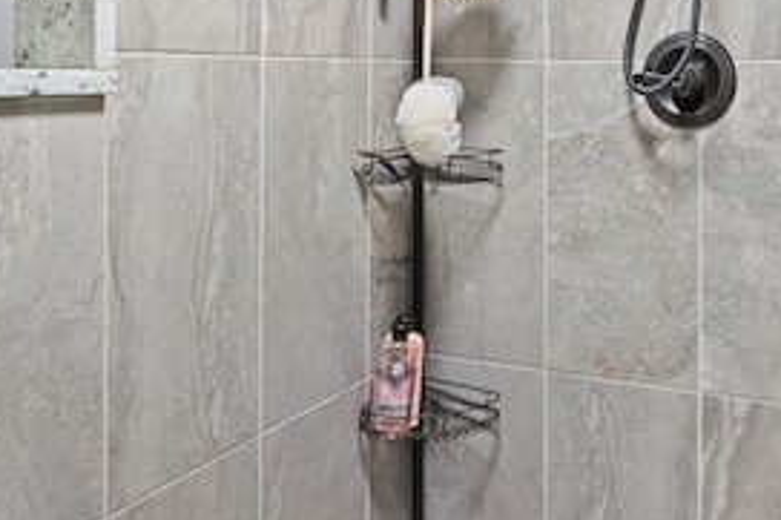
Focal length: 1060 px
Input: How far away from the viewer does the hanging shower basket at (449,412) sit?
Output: Roughly 2.00 m.
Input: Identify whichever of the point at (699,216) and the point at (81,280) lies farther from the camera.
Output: The point at (699,216).
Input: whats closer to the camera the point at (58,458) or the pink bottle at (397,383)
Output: The point at (58,458).
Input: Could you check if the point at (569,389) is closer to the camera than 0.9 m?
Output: No.
